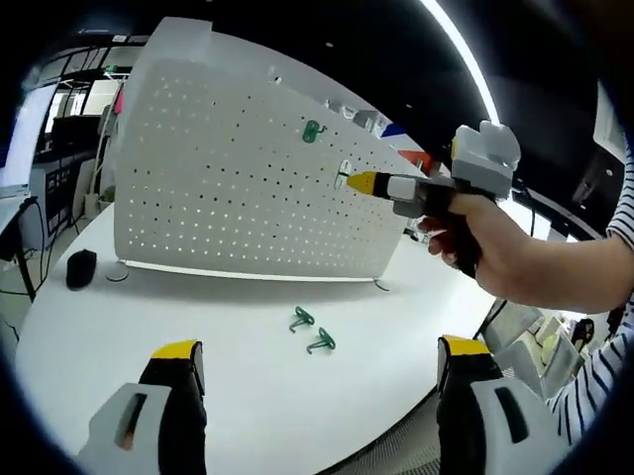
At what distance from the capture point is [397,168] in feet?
1.59

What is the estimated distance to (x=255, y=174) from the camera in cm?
33.4

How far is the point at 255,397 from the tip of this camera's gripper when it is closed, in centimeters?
16.0

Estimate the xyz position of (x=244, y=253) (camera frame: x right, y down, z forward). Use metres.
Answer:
(-0.146, 0.020, 0.390)

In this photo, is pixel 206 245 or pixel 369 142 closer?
pixel 206 245

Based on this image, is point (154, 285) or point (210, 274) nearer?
point (154, 285)

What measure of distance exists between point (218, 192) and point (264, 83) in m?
0.20

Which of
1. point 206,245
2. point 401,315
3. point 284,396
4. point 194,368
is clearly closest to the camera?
point 194,368

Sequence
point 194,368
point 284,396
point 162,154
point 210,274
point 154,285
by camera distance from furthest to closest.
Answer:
1. point 210,274
2. point 154,285
3. point 162,154
4. point 284,396
5. point 194,368

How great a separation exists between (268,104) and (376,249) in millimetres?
459

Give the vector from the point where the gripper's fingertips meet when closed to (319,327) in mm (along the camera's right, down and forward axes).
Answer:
(3, 100, 234)

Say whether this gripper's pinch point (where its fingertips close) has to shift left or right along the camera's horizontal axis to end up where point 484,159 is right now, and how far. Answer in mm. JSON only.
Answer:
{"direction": "right", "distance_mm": 148}

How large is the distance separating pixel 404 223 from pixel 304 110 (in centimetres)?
43.0

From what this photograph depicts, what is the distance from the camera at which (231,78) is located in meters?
0.23

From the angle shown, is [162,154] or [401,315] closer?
[162,154]

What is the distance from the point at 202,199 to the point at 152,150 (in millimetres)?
126

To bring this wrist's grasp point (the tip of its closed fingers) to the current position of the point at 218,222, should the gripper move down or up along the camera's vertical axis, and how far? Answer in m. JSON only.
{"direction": "up", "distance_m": 0.088}

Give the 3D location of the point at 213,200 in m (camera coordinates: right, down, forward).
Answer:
(-0.178, -0.073, 0.317)

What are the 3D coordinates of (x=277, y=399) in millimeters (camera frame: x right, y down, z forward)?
(-49, 186, 197)

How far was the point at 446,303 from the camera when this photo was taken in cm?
67.3

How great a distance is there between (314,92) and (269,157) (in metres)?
2.87

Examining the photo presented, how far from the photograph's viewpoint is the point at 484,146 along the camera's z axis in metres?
0.13

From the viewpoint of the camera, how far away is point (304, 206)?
40.8cm

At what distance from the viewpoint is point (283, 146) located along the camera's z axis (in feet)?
1.09

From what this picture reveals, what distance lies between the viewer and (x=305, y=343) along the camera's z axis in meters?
0.31

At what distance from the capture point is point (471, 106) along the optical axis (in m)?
1.94

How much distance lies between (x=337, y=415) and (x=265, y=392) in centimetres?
9.3
